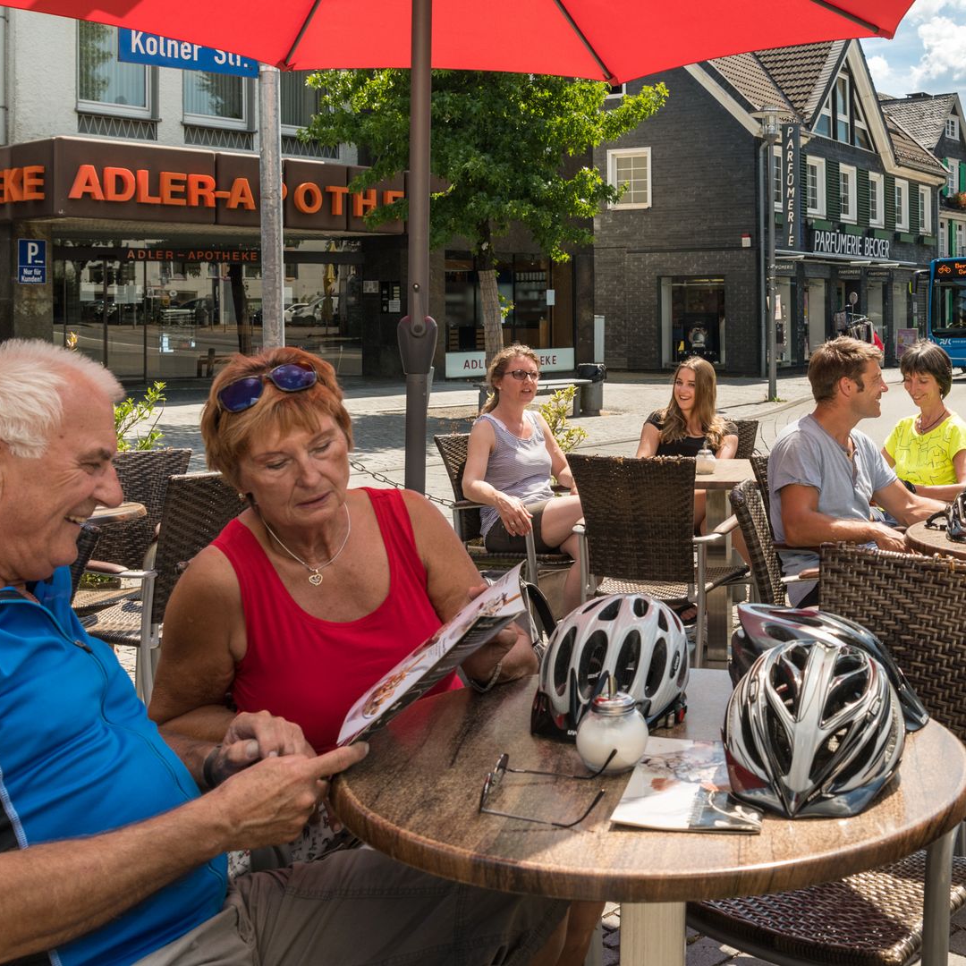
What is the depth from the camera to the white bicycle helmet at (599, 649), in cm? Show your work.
Edges: (539, 667), (689, 667)
Actual size parallel to the image plane ≈ 27.9 cm
Apparent size = 689 − 539 = 150 px
Focal length ≈ 1360 px
Depth = focal length × actual size ÷ apparent size = 1360 × 27.9 ÷ 150 = 253.0 cm
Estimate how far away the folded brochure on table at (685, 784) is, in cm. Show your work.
Edges: (611, 815), (760, 826)
Actual size parallel to the image plane ≈ 25.0 cm
Apparent size = √((760 − 611)² + (826 − 815)²) = 149 px
Depth = focal length × actual size ÷ apparent size = 1360 × 25.0 ÷ 149 = 228.2 cm
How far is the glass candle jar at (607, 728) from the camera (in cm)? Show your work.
Edges: (615, 692), (615, 773)
Actual size parallel to the image plane ≈ 13.9 cm
Apparent size = 773 − 692 = 81 px
Depth = focal length × actual size ÷ apparent size = 1360 × 13.9 ÷ 81 = 233.4 cm
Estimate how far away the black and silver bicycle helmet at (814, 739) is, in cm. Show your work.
Edges: (723, 728), (906, 728)
Actual size parallel to the image plane ≈ 29.8 cm
Apparent size = 906 − 723 = 183 px
Depth = focal length × actual size ÷ apparent size = 1360 × 29.8 ÷ 183 = 221.5 cm
